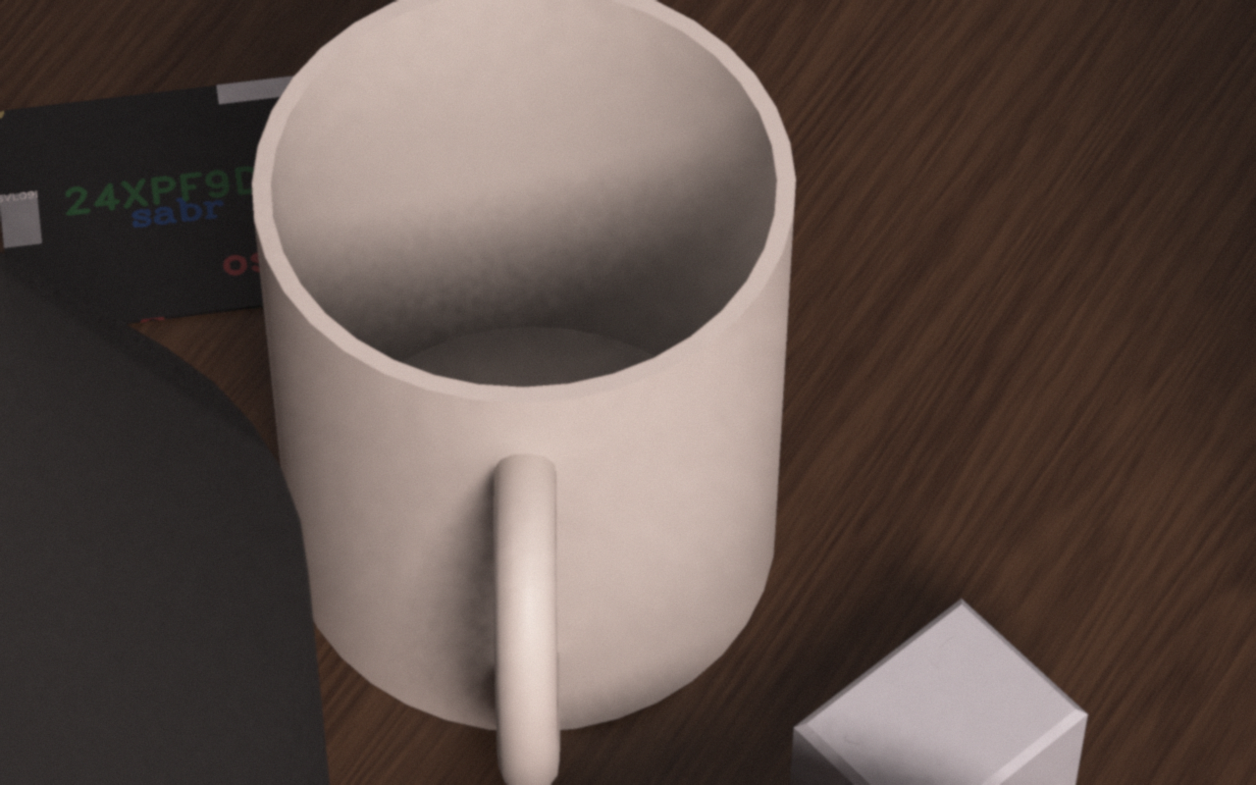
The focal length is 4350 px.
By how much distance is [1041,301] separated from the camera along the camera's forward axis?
0.814 meters

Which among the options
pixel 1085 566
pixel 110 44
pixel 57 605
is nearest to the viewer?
pixel 57 605

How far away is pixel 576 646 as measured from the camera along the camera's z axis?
738 millimetres

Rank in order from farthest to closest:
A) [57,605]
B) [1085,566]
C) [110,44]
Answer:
1. [110,44]
2. [1085,566]
3. [57,605]

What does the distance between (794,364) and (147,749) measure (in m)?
0.343

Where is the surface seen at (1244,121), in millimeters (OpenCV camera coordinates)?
(119, -52, 839)

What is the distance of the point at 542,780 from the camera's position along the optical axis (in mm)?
704

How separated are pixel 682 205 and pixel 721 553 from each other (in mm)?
63

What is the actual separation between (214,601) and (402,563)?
0.244m

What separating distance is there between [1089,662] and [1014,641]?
0.045 feet

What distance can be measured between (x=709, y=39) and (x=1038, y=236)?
124 mm

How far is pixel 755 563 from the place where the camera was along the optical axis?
29.95 inches

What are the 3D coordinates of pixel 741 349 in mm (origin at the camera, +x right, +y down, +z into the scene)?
(18, -7, 696)

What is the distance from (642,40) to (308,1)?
142 millimetres

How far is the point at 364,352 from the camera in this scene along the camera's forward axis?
0.684 meters

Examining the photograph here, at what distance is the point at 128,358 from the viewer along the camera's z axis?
0.482m

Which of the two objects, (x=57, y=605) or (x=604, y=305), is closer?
(x=57, y=605)

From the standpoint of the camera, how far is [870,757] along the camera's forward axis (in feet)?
2.375

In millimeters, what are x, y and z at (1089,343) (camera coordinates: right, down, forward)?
(86, -9, 808)

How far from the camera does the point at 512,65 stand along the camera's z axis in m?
0.743

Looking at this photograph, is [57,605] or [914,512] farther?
[914,512]

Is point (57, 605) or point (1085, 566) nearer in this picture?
point (57, 605)

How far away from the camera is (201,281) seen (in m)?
0.815
